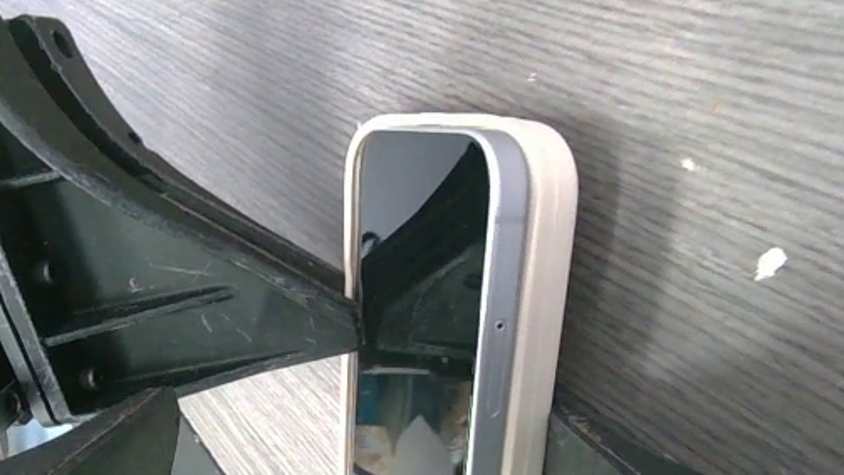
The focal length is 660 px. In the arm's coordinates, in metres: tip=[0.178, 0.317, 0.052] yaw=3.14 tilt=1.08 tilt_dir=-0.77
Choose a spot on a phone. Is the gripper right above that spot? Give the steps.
Phone: pixel (457, 200)
Where the gripper would land: (412, 397)
Offset right in the picture ≈ 0.019 m
Offset up in the picture ≈ 0.047 m
Picture right, in the arm's axes = (cos(yaw), sin(yaw)) = (cos(3.14), sin(3.14)) = (-1.000, 0.002)
Picture up, in the arm's axes = (-sin(yaw), cos(yaw)) = (-0.002, -1.000)
Move = offset right × picture right + offset up × picture up = 0.019 × (-1.000, 0.002) + 0.047 × (-0.002, -1.000) = (-0.019, -0.047) m
New position = tip + move = (0.178, 0.317) + (-0.019, -0.047) = (0.159, 0.270) m
Length of the move = √((-0.019)² + (-0.047)²) = 0.051 m
Lined up (within 0.02 m)? 0.051 ≥ 0.02, so no
